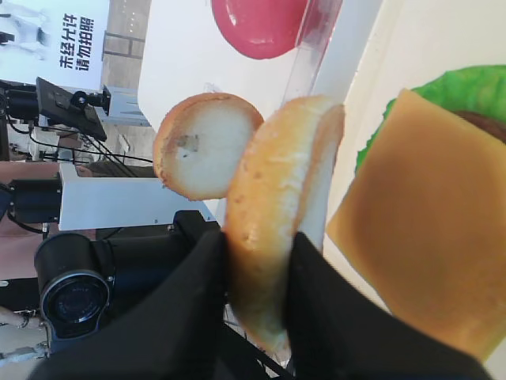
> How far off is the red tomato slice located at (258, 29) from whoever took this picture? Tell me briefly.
The red tomato slice located at (258, 29) sits 0.264 m from the camera.
